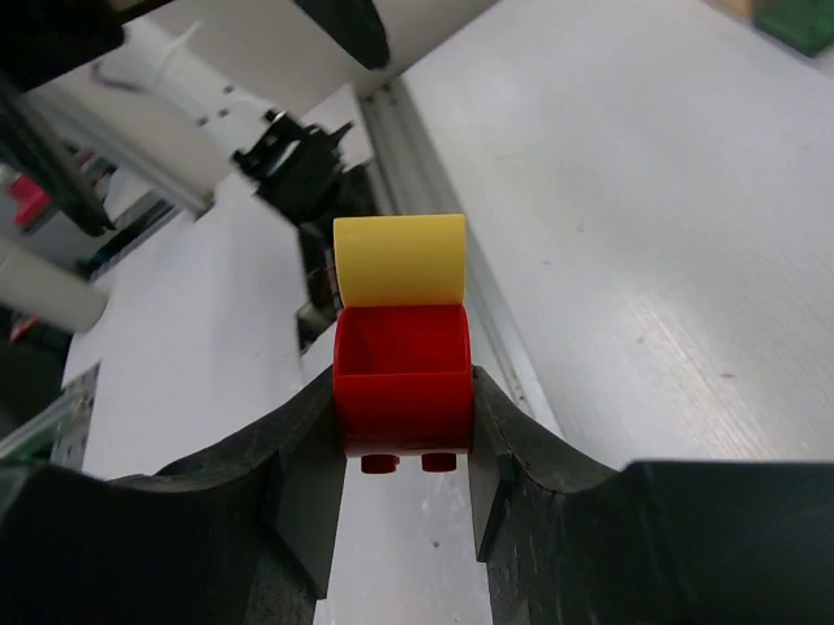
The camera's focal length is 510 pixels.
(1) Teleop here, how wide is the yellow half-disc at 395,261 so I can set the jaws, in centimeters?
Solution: 3.1cm, roughly.
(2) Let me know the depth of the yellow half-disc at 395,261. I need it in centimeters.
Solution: I'd say 12.5cm.
